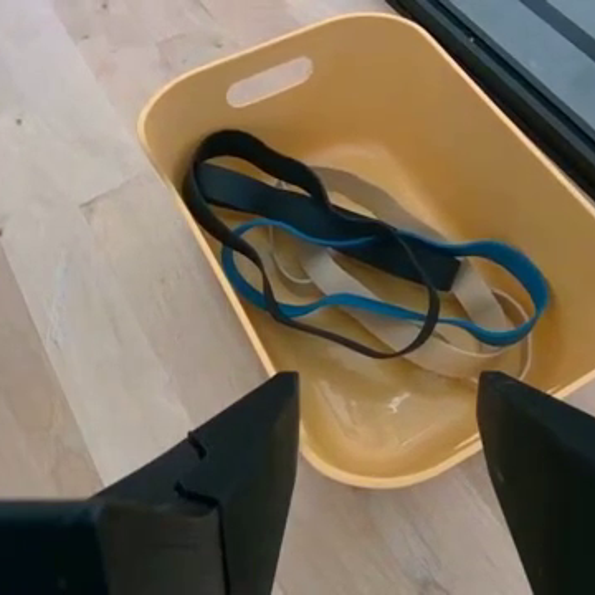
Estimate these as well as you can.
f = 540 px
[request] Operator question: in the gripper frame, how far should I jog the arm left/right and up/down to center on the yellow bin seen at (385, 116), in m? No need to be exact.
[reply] right by 0.02, up by 0.05
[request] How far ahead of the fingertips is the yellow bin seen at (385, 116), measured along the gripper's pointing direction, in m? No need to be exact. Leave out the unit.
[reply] 0.22
